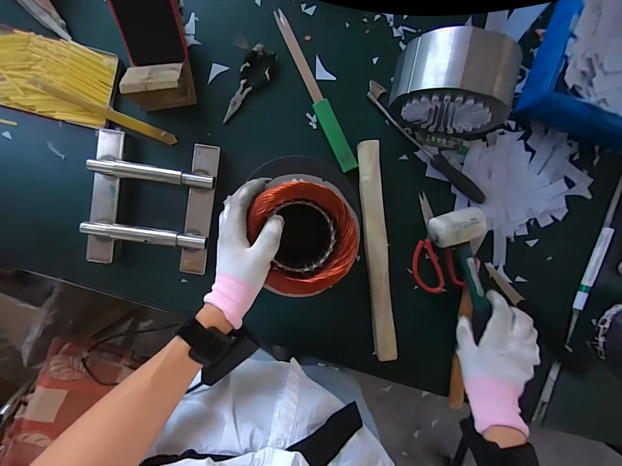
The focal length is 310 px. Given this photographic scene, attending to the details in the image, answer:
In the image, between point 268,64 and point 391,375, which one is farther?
point 391,375

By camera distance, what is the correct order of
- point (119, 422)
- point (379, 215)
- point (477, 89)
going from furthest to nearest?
point (379, 215) > point (477, 89) > point (119, 422)

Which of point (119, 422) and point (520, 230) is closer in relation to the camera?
point (119, 422)

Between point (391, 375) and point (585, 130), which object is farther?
point (391, 375)

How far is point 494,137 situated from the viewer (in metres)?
0.49

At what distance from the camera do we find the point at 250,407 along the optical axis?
344mm

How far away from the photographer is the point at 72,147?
476 mm

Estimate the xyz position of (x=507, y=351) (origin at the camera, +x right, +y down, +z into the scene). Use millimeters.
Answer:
(243, 147, 381)

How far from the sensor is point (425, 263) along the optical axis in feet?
1.66

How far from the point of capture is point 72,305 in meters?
0.81

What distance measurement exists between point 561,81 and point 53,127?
2.391 ft

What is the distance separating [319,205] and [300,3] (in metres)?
0.34

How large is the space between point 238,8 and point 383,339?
559 millimetres

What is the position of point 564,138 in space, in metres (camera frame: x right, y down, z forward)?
(0.408, -0.153, 0.495)

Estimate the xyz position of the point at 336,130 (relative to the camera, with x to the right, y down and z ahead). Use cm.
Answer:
(4.0, -16.1, 48.0)

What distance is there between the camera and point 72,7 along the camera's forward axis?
1.505 feet

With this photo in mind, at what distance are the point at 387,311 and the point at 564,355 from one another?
315mm

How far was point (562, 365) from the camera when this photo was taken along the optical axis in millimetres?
518

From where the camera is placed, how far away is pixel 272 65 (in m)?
0.47

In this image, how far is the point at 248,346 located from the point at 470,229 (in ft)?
1.11

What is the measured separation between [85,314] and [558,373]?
1.09m

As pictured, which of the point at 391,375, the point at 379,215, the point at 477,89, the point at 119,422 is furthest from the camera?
the point at 391,375

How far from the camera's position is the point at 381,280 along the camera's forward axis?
0.47m
